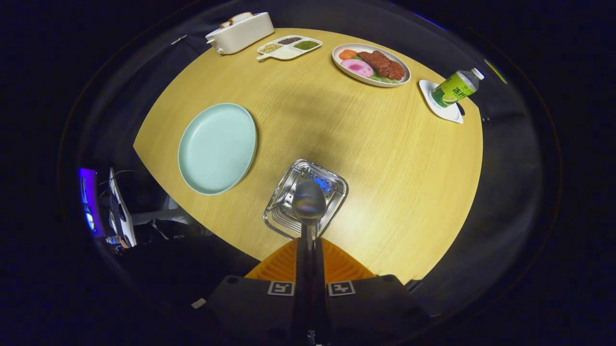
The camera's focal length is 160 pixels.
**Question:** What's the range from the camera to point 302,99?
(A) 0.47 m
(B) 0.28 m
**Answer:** B

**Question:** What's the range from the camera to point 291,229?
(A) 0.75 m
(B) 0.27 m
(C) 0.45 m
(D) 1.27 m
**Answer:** B

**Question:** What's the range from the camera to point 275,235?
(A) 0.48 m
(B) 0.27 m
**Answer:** B

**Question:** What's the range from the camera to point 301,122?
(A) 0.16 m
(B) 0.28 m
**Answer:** B

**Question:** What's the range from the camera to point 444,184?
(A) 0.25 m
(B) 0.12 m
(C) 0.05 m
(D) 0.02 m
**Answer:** A

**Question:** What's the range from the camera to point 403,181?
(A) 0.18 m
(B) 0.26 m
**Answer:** B

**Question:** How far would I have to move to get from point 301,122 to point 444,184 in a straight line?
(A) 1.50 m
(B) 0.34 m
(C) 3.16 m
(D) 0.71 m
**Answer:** B

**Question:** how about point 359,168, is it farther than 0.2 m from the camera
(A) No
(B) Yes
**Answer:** B

